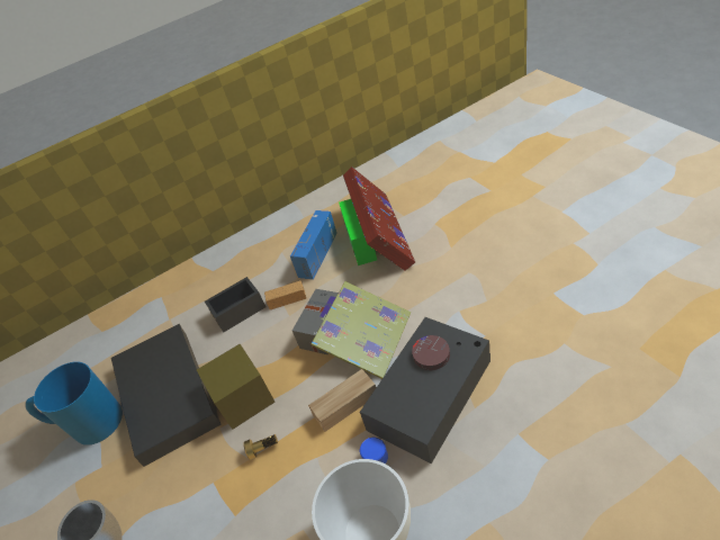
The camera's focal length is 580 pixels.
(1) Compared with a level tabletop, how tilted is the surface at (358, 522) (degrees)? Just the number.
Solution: 0
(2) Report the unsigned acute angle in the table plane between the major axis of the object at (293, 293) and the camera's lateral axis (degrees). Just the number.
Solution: 14
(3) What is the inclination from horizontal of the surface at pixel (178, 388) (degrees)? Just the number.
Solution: 0
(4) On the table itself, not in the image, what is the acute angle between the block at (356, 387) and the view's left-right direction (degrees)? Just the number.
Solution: 34
